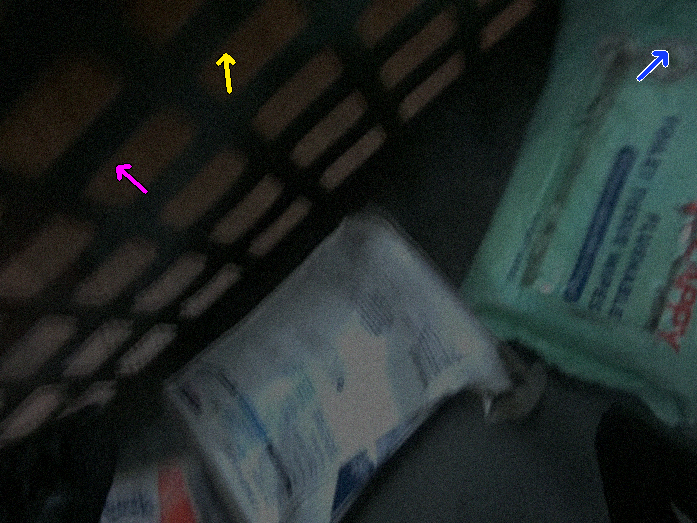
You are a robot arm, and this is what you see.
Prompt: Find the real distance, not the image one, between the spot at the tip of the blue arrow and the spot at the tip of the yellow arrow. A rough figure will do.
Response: Best guess: 5 inches.

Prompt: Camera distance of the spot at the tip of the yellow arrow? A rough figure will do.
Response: I'd estimate 4 inches.

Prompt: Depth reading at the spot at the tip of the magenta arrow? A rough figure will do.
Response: About 4 inches from the camera.

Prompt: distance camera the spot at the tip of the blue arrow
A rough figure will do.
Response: About 5 inches from the camera.

